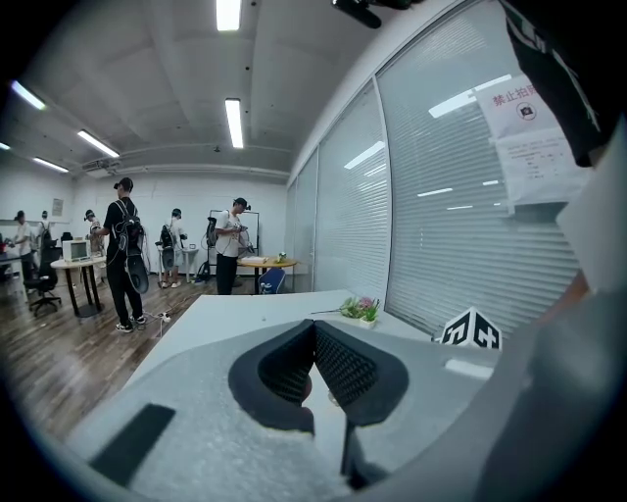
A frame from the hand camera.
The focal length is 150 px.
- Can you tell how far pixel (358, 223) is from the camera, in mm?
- 1004 millimetres
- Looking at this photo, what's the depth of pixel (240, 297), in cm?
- 83.0 centimetres
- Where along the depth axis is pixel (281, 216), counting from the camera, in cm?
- 391.8 centimetres
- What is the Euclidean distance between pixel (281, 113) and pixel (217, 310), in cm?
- 351.2 centimetres
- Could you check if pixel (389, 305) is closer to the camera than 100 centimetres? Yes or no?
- yes
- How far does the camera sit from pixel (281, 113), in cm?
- 235.2 centimetres
